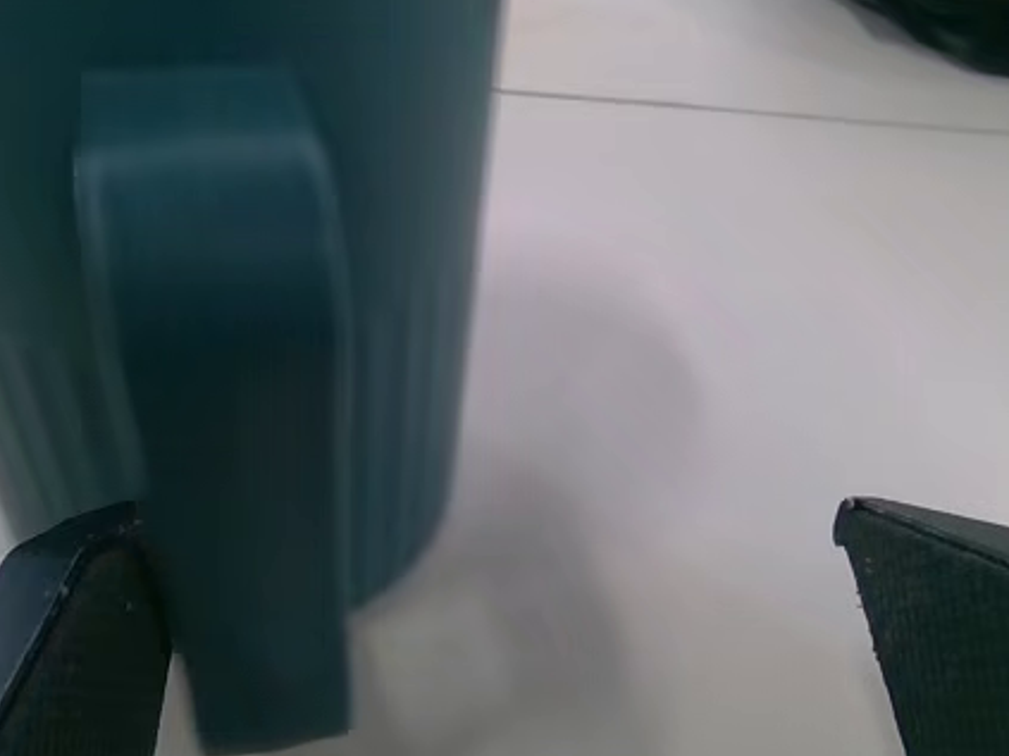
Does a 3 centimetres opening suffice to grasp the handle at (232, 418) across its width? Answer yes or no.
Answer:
Yes
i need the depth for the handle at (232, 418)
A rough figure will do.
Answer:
7 centimetres
